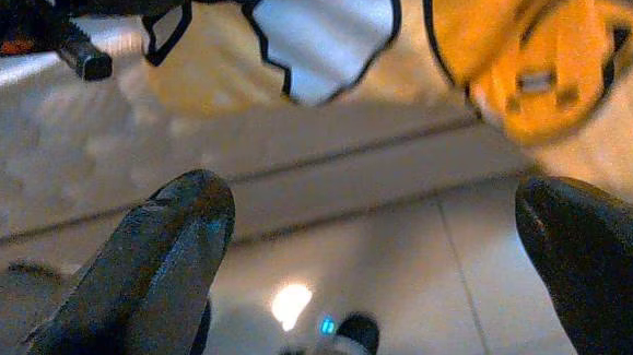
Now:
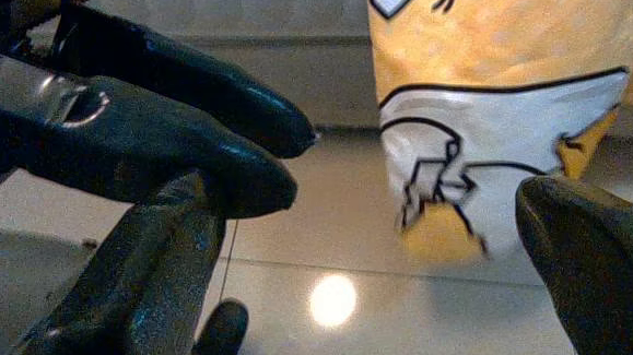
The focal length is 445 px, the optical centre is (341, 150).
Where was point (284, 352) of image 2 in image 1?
out of view
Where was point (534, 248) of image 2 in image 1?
on the gripper
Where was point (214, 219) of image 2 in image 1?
on the gripper
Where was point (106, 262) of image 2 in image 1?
on the gripper
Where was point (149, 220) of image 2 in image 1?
on the gripper
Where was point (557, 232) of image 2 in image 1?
on the gripper
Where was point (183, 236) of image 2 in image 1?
on the gripper
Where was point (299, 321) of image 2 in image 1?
out of view
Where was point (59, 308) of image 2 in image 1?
on the gripper
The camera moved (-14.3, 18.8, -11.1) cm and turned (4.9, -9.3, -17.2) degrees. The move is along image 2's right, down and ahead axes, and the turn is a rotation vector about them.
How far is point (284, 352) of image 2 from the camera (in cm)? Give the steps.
Same point in image 1: out of view, so can't triangulate
Estimated depth ≈ 67.2 cm
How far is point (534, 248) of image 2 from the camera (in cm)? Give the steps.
Same point in image 1: it moves with the camera, so can't triangulate
Estimated depth ≈ 9.6 cm
